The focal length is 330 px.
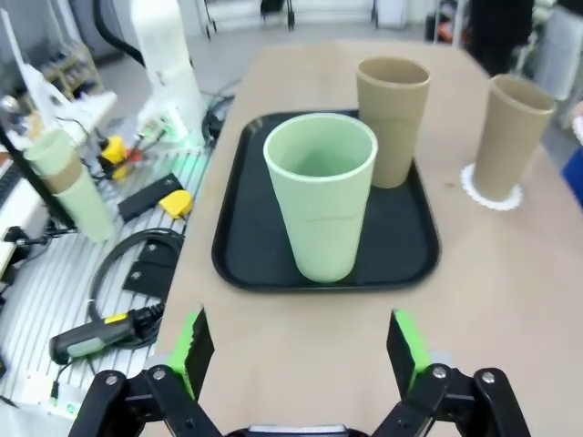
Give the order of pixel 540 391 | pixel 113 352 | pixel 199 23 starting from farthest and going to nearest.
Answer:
pixel 199 23 > pixel 113 352 > pixel 540 391

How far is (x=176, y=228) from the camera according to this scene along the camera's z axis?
0.623 metres

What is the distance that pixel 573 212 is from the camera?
37.2 cm

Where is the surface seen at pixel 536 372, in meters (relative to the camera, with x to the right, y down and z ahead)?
(0.250, 0.149, 0.250)

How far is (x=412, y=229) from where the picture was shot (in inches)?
14.98

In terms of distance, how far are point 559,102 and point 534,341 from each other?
9.583ft

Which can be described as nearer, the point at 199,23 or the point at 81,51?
the point at 81,51

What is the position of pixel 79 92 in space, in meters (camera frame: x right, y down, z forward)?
(-2.023, -1.277, 2.525)

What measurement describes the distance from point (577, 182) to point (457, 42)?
2.456 metres

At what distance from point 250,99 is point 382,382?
1.821 ft

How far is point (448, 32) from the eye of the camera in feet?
8.017

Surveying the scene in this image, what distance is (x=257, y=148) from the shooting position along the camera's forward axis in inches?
20.19

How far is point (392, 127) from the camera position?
1.137ft

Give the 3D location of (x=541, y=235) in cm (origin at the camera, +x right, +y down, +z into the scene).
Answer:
(33.2, 1.1, 35.6)

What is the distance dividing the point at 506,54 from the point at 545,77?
1.954 feet

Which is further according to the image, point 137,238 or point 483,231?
point 137,238

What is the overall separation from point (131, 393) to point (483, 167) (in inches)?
17.37

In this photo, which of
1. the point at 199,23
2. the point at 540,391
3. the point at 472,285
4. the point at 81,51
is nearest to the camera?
the point at 540,391

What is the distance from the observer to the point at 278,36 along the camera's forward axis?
3002 millimetres

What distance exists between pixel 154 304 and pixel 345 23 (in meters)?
3.702

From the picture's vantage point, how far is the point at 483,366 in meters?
0.269

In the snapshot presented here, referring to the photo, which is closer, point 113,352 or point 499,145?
point 499,145

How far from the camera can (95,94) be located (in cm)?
272.7
